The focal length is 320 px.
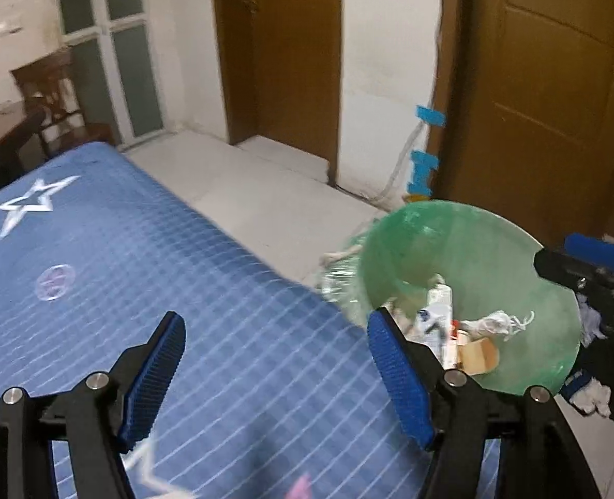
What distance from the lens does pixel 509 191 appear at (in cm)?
124.7

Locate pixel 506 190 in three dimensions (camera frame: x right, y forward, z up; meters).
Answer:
(0.932, 1.255, 0.261)

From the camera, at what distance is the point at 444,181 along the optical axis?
1.439 metres

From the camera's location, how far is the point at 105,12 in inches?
55.25

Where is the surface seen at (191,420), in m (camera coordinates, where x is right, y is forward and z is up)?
(-0.065, 0.159, -0.101)

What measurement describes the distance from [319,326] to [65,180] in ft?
1.415

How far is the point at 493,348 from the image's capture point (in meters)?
0.324

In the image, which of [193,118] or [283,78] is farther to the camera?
[193,118]

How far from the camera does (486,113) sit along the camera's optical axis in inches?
44.50

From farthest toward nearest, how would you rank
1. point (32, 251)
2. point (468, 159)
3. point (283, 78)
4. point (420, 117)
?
point (283, 78) > point (468, 159) > point (420, 117) > point (32, 251)

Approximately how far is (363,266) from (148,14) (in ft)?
8.057

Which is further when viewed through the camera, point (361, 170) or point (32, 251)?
point (361, 170)

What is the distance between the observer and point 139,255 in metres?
0.258

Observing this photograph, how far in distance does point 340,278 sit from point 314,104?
1686mm

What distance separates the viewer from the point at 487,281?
35.7 centimetres

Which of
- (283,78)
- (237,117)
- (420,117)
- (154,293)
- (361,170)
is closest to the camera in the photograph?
(154,293)

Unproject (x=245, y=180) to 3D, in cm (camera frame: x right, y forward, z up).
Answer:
(-34.9, 177.2, 39.5)

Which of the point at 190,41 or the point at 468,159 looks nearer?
the point at 468,159

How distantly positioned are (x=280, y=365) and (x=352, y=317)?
8.1cm

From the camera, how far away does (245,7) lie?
1.548m

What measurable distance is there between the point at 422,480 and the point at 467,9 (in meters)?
1.389

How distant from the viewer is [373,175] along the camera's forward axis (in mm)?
1491

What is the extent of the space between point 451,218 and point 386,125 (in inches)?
42.34
